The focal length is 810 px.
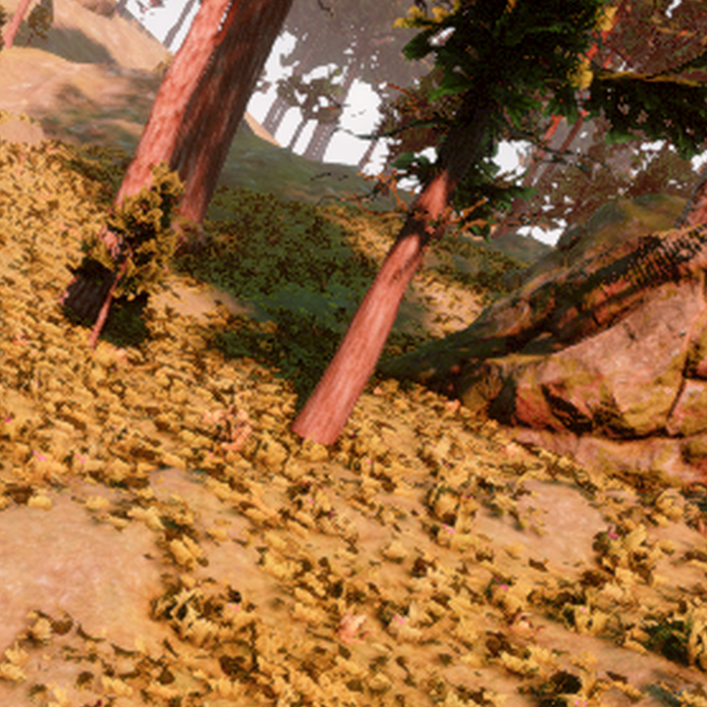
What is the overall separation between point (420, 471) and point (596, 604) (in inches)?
150

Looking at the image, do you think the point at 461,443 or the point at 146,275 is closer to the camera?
the point at 146,275

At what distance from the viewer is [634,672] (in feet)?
26.7

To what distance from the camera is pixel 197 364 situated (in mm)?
15959

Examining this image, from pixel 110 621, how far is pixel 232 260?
18447mm

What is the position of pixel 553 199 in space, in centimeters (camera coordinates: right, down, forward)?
(1348, -1118, 6223)

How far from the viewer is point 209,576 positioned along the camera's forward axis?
26.9 ft

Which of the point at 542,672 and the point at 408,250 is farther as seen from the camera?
the point at 408,250

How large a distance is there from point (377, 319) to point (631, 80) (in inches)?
202

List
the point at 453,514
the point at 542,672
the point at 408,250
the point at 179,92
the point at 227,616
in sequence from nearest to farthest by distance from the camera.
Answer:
1. the point at 227,616
2. the point at 542,672
3. the point at 453,514
4. the point at 408,250
5. the point at 179,92

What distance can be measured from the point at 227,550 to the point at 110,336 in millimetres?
8231

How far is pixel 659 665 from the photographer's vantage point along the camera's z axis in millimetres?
8256

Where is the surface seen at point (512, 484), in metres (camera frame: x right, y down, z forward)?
(2.07, 1.81, 12.26)

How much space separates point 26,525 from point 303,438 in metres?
6.05

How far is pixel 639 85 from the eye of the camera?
1307cm

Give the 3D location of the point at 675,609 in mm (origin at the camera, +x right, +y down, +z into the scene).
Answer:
(3388, 2803, 10124)

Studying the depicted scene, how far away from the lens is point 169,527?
832 centimetres

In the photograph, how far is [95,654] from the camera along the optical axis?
6.64m

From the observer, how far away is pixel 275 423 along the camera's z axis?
13817 mm

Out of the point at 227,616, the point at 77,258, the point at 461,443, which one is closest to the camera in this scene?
the point at 227,616

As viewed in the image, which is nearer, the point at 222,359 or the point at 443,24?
the point at 443,24

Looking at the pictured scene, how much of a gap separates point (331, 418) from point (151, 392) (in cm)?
300

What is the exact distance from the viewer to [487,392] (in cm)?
1696
